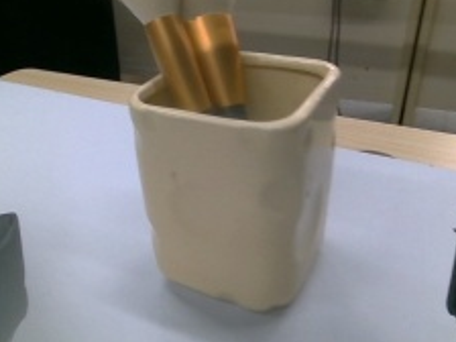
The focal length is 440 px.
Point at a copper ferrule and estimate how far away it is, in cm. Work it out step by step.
Pixel: (165, 31)
Opposite edges: (162, 72), (194, 60)
Span in pixels = √((194 - 162)² + (72 - 60)²) = 34 px
Real span ≈ 1.6 cm
Distance = focal length · real span / span in pixels = 440 · 1.6 / 34 = 20.7 cm
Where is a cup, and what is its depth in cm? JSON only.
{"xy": [235, 174], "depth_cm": 18.0}
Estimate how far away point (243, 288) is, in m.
0.22
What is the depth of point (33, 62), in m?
1.25
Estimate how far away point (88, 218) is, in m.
0.31
